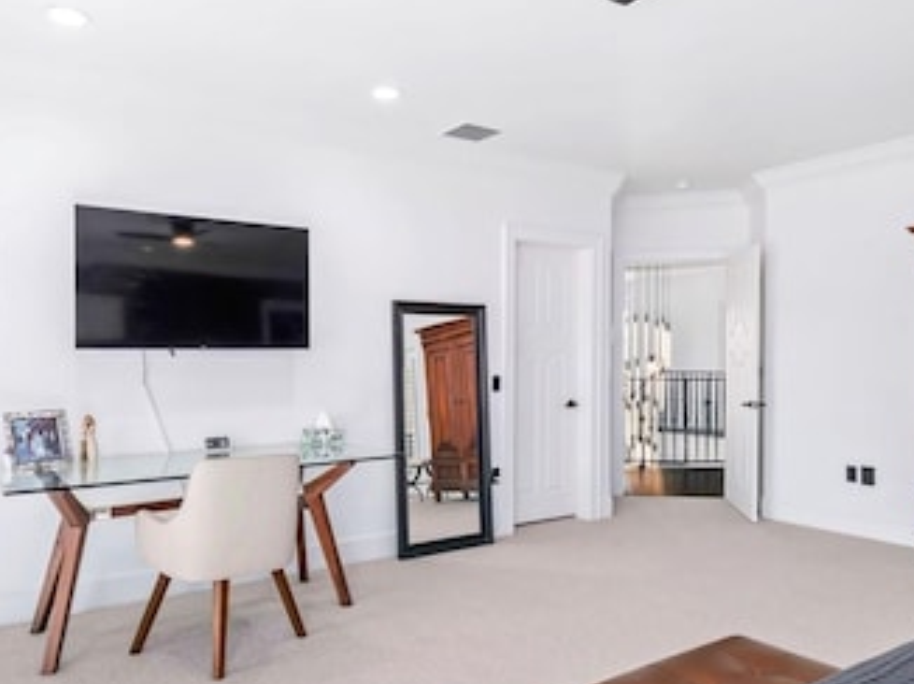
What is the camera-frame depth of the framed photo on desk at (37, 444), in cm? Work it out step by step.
Opposite edges: (4, 440), (69, 440)
True size parallel to the image plane ≈ 27.7 cm
Apparent size = 69 − 4 = 65 px
Focal length ≈ 750 px
Depth = focal length × true size ÷ apparent size = 750 × 27.7 ÷ 65 = 319.6 cm
